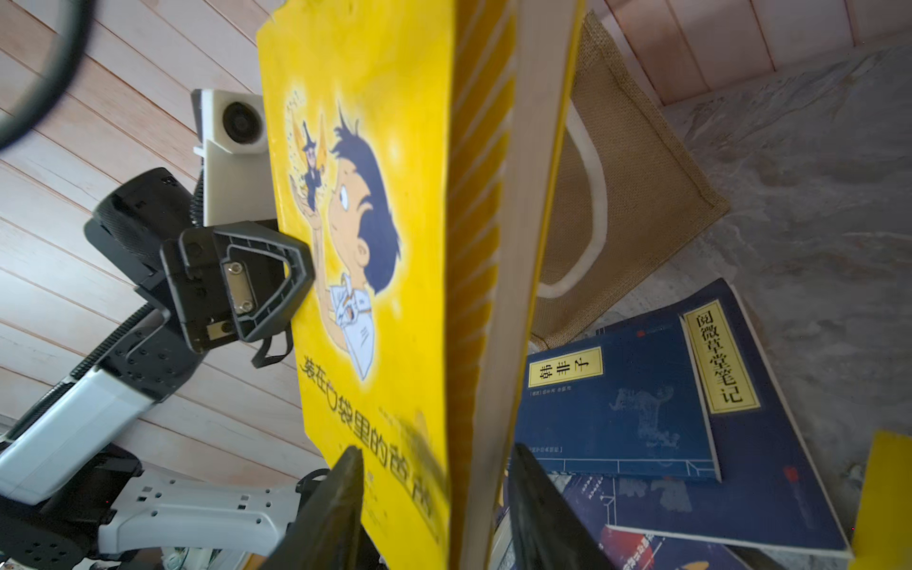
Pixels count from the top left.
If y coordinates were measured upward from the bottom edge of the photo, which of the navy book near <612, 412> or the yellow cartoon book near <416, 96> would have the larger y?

the yellow cartoon book

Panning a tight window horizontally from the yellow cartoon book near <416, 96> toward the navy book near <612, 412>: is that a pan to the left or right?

right

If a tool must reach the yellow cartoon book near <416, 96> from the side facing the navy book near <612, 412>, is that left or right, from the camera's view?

right

